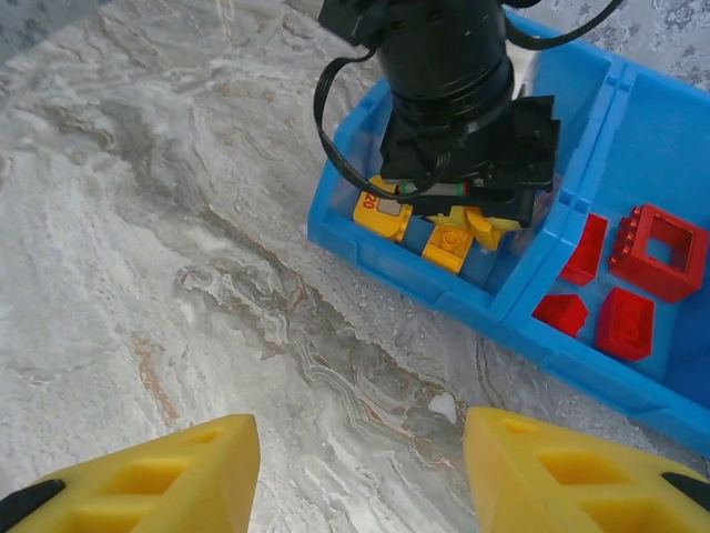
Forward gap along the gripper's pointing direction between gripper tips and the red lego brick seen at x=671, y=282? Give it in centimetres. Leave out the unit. 23.9
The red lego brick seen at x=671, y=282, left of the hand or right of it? right
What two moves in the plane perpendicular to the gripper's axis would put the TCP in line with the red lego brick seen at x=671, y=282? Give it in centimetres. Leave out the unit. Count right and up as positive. (25.5, -8.8)
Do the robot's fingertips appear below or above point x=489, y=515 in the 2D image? above
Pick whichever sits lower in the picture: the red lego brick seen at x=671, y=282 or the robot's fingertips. the robot's fingertips
